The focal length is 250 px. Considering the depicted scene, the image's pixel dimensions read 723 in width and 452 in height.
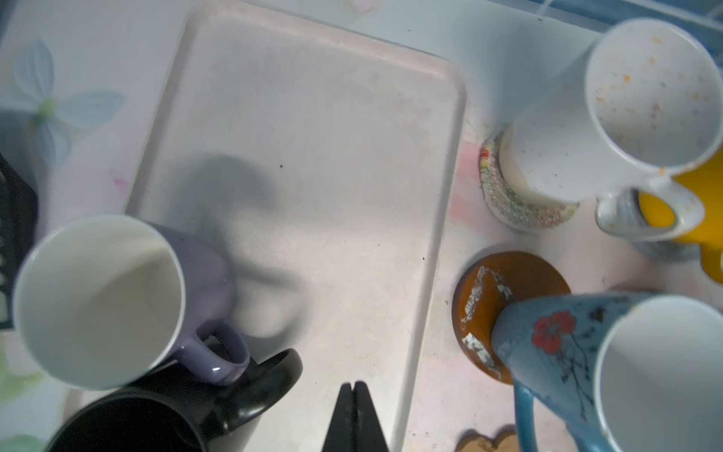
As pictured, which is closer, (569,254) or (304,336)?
(304,336)

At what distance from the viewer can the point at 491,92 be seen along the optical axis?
10.08 inches

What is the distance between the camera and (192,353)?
0.479 feet

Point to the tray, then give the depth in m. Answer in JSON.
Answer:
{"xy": [313, 117], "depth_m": 0.241}

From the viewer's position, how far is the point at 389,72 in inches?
9.89

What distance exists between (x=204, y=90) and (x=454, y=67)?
0.24 meters

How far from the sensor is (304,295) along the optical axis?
22.5cm

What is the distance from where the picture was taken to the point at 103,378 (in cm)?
13.4

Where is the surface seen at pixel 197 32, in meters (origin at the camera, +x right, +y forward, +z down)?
(-0.148, 0.243, -0.191)

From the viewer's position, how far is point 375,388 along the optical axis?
22.1 centimetres

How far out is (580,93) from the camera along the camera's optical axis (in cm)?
15.0

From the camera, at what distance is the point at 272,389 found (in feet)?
0.48

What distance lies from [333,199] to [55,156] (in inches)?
9.86

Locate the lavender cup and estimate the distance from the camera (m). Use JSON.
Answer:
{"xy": [98, 301], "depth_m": 0.169}

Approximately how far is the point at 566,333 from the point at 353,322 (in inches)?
5.78

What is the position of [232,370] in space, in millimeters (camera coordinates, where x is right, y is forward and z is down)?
(-73, 156, 72)

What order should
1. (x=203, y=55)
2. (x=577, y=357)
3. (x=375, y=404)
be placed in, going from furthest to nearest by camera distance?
1. (x=203, y=55)
2. (x=375, y=404)
3. (x=577, y=357)

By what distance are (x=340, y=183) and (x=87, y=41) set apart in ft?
0.88

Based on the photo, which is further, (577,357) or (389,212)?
(389,212)
